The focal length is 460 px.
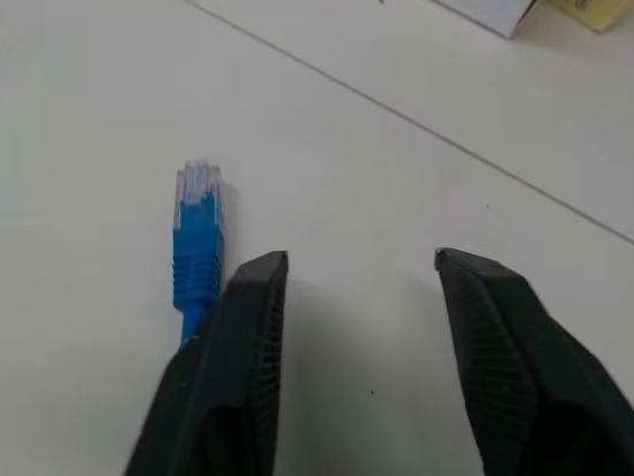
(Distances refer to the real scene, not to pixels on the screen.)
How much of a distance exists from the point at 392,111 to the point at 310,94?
35mm

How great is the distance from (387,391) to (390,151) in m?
0.096

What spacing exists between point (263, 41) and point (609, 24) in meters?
0.211

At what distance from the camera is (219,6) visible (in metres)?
0.201

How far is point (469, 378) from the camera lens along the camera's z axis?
8.1 centimetres

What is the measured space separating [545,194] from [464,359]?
0.125 metres

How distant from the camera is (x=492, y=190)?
0.573 feet

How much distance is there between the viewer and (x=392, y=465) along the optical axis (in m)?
0.097

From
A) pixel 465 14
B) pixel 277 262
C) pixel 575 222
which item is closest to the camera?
pixel 277 262

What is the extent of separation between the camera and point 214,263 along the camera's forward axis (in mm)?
117

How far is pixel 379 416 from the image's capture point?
103 millimetres

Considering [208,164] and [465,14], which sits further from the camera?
[465,14]

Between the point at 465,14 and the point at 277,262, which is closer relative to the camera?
the point at 277,262

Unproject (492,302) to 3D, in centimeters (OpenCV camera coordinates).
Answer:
(2.8, 1.0, 7.2)

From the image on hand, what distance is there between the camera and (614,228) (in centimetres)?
17.9

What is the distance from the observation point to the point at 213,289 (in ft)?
0.374

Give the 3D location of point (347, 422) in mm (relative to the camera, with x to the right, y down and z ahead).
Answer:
(7, 41, 102)
